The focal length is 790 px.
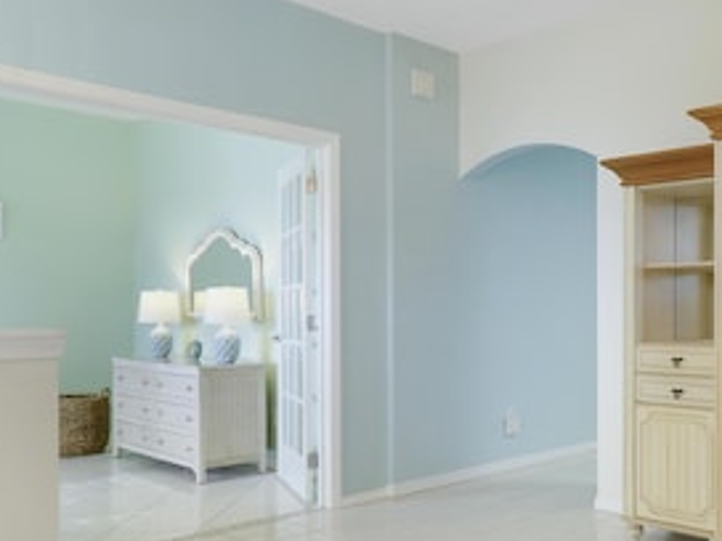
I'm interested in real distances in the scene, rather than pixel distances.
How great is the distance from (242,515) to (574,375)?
8.86ft

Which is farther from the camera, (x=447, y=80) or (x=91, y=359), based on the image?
(x=91, y=359)

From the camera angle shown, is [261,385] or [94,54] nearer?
[94,54]

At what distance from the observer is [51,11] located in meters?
3.81

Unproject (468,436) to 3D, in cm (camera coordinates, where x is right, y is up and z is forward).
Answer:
(72, -110, 515)

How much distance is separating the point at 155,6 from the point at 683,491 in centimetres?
332

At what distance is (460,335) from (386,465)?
97 centimetres

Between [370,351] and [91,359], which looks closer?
[370,351]

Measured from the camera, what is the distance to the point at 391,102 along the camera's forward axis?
16.1 feet

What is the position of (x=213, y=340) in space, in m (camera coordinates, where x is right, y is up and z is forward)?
(-1.10, -0.57, 6.63)

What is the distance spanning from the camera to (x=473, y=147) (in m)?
5.10

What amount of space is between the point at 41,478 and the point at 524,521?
8.20ft

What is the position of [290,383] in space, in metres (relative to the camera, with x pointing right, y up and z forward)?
(-0.41, -0.72, 5.17)

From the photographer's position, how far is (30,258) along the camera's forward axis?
277 inches

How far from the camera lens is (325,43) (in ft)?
15.3

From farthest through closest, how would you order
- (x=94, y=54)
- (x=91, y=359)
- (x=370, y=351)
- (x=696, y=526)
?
(x=91, y=359)
(x=370, y=351)
(x=94, y=54)
(x=696, y=526)

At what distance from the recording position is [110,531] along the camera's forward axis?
14.3 ft

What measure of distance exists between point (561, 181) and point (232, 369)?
2698 mm

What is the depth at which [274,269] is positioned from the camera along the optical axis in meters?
6.24

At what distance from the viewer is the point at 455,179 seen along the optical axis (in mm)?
5162

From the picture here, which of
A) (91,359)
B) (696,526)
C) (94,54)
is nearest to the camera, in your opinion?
(696,526)

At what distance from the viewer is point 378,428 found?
4.77 meters

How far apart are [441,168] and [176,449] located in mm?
2655
